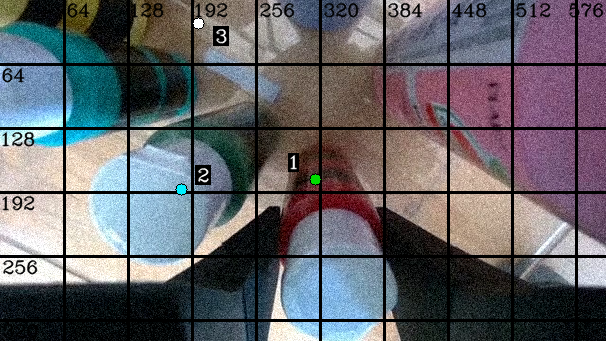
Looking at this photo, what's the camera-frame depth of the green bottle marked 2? Estimated at 0.062 m.
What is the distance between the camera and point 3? Point 3 sits about 0.148 m away.
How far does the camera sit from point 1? The camera is 0.107 m from point 1.
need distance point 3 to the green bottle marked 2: Close to 0.117 m.
